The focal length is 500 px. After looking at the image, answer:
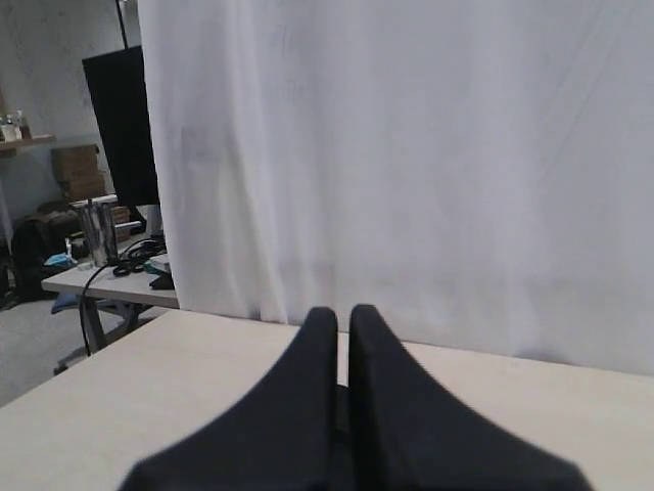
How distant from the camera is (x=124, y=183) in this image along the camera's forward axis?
1.38 m

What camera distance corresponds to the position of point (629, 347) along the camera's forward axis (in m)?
0.66

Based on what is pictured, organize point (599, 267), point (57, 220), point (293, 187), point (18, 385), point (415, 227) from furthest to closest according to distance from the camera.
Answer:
point (57, 220)
point (18, 385)
point (293, 187)
point (415, 227)
point (599, 267)

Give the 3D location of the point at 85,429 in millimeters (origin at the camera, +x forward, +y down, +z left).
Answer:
(668, 268, 316)

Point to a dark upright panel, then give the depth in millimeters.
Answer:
[124,123], 1302 millimeters

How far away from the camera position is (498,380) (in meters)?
0.67

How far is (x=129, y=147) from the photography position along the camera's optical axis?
1.32m

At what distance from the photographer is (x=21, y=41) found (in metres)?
4.04

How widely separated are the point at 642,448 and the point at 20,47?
4.75 m

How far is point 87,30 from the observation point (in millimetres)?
4310

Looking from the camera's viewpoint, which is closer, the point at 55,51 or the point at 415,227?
the point at 415,227

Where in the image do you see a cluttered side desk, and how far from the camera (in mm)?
(113, 281), 1299 mm

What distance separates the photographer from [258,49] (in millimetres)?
798

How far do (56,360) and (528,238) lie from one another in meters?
2.68

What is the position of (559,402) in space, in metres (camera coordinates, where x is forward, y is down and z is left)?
(0.617, 0.215, -0.283)

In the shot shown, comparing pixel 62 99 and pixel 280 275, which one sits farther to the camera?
pixel 62 99

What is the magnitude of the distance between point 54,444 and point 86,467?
81 millimetres

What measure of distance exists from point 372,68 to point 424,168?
159mm

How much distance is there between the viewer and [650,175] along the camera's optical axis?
590mm
